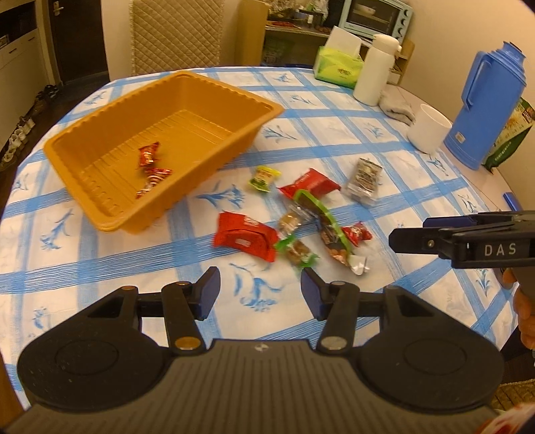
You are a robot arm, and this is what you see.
the white bottle at (372, 80)/the white cup at (430, 128) farther from lens: the white bottle
lens-to-red packet at (240, 232) distance: 23.7 cm
the grey cloth at (394, 106) depth value: 49.8 cm
the red packet at (240, 232) - width: 3.3 cm
